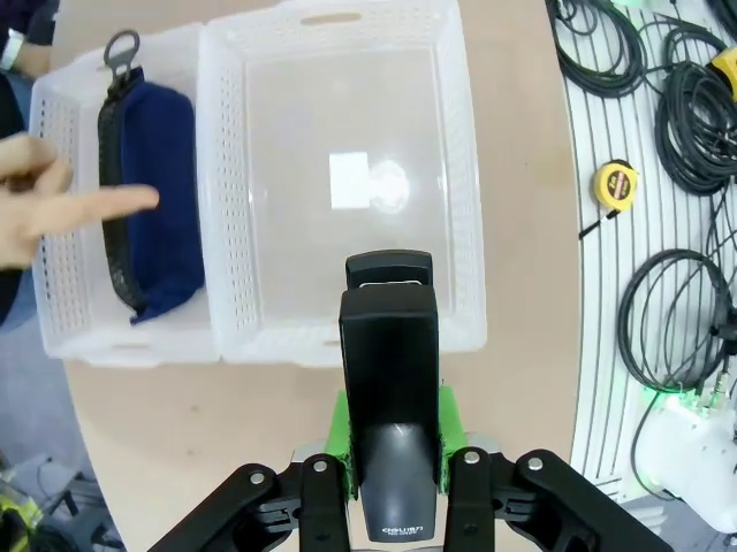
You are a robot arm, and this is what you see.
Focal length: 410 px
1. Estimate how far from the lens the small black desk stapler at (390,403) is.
approximately 4.7 inches
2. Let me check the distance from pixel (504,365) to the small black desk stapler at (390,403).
approximately 12.6 inches
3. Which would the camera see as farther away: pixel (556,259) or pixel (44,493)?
pixel (44,493)
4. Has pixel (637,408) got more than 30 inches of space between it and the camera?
no
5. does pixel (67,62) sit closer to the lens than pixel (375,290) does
no
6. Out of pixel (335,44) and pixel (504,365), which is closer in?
pixel (335,44)
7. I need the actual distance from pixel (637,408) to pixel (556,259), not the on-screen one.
approximately 14.7 inches
